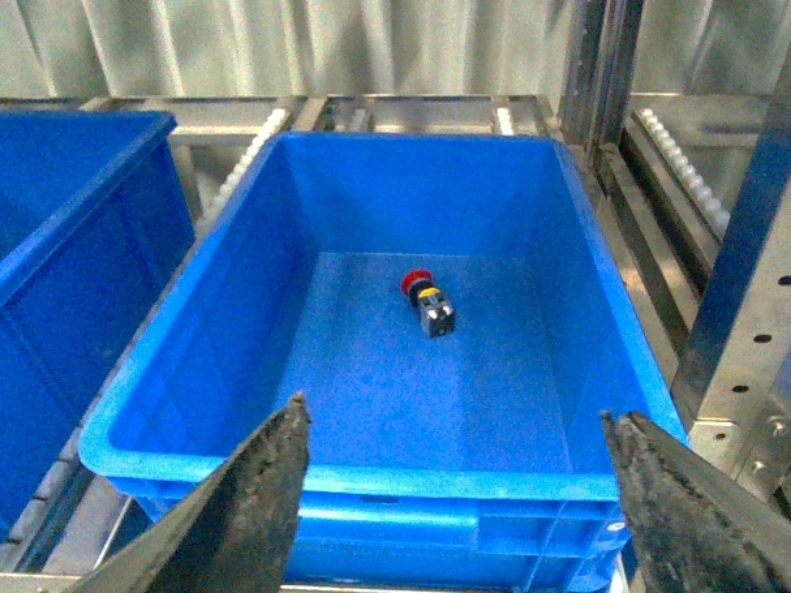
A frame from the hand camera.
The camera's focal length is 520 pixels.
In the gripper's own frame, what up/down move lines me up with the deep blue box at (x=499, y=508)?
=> 0.152 m down
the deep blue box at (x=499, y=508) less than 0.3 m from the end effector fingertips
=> yep
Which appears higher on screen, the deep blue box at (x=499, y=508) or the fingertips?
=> the fingertips
